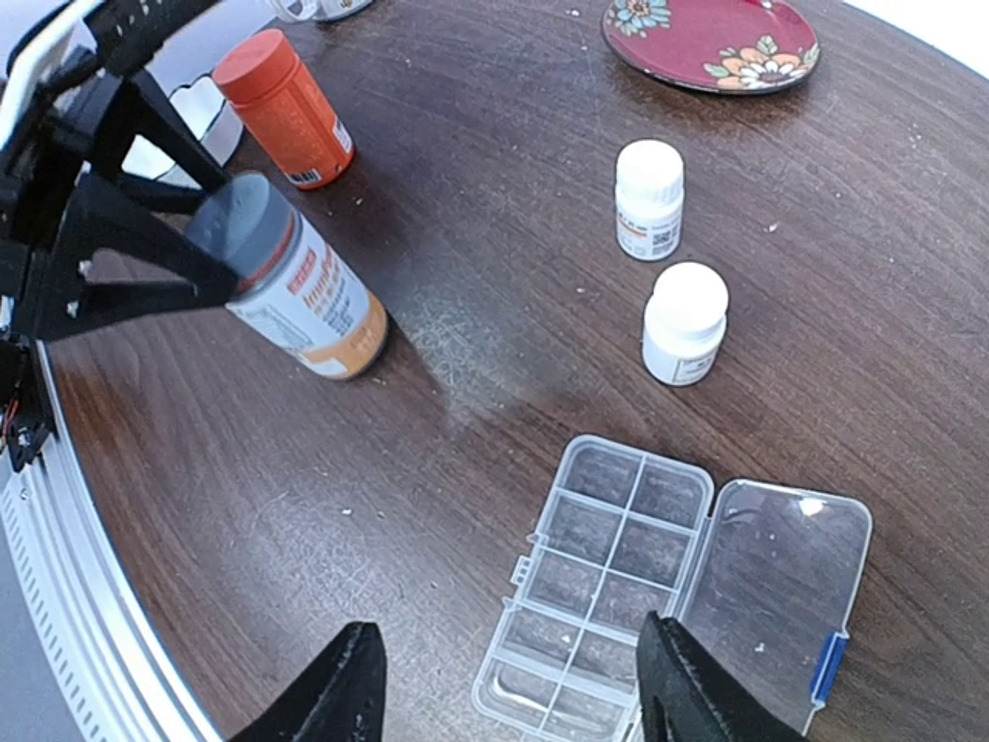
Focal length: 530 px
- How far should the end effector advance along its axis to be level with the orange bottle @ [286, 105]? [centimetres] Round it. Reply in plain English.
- Projected onto the approach axis, the distance from the fingertips to the orange bottle @ [286, 105] comes to 25 centimetres.
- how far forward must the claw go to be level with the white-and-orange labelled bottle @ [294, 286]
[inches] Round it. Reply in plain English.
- Looking down the gripper's axis, the fingertips are behind the white-and-orange labelled bottle @ [294, 286] by 5 inches.
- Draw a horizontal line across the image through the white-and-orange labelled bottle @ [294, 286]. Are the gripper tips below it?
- Yes.
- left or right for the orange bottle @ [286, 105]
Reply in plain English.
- To line up with the orange bottle @ [286, 105], the gripper must shift left.
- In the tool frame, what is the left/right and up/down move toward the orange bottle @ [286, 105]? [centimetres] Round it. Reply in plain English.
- Aligning the claw with the orange bottle @ [286, 105] in the gripper's frame takes 13 centimetres to the left and 12 centimetres up.
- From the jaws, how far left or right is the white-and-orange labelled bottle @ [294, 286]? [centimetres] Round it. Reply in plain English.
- To line the gripper up with the white-and-orange labelled bottle @ [294, 286], it needs to move 9 centimetres to the left.
